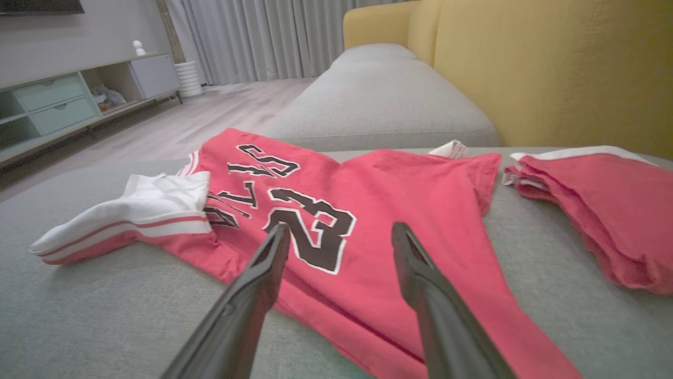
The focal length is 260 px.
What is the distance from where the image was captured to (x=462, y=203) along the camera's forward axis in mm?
224

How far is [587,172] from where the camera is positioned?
0.209 metres

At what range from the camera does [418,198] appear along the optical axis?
0.242 metres

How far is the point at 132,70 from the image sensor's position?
7.023ft

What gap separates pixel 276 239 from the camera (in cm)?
9.5

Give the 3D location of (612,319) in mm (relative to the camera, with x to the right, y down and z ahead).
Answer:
(162, 64, 144)

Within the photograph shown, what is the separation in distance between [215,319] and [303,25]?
382.8cm

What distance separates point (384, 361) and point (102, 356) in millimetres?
176

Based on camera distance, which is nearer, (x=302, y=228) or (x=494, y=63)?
(x=302, y=228)

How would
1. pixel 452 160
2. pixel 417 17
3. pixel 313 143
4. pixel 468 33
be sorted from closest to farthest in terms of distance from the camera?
pixel 452 160
pixel 313 143
pixel 468 33
pixel 417 17

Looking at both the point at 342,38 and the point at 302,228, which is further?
the point at 342,38

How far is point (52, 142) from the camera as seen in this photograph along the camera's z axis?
194.9 centimetres

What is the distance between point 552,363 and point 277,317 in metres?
0.149

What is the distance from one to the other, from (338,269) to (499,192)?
7.39 inches

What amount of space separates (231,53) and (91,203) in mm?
3856

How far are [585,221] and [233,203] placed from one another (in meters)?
0.275

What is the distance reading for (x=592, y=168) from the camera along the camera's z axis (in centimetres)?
21.3

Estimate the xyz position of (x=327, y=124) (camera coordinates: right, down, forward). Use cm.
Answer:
(-2.2, -20.0, 59.8)

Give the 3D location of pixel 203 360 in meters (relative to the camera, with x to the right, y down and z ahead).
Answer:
(-0.030, 0.033, 0.057)

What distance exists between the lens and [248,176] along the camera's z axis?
252mm

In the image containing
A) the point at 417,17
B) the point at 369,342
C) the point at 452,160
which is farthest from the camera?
the point at 417,17

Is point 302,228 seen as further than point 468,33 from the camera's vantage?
No

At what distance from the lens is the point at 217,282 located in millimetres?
192
